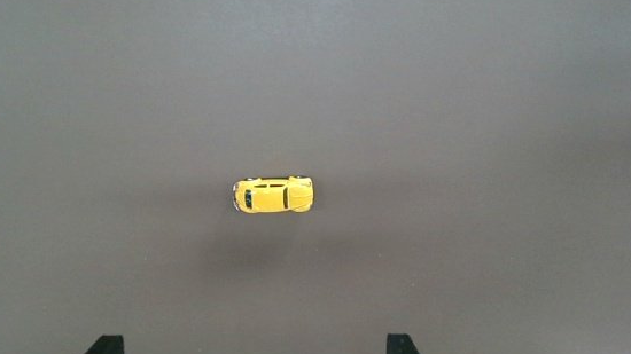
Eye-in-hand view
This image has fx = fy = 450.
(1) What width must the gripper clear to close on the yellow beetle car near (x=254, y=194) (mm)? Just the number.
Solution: 45
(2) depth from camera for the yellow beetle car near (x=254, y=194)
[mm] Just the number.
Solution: 591
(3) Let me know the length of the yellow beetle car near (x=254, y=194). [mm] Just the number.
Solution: 107
